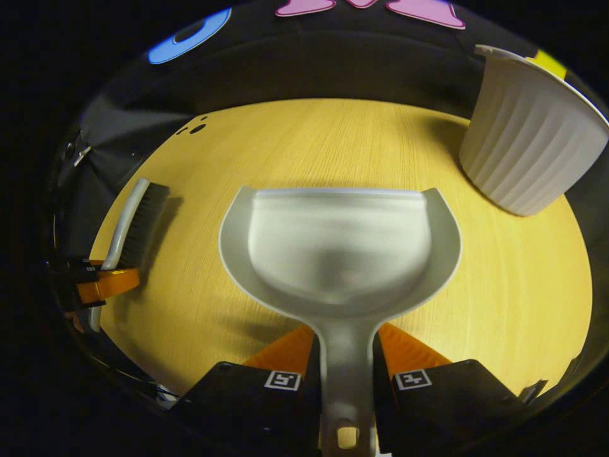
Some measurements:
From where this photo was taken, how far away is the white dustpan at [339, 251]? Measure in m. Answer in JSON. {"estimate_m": 0.165}
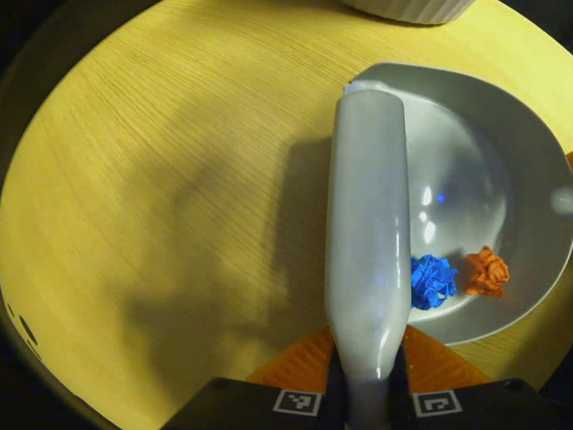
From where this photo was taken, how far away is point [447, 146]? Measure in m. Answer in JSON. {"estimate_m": 0.156}
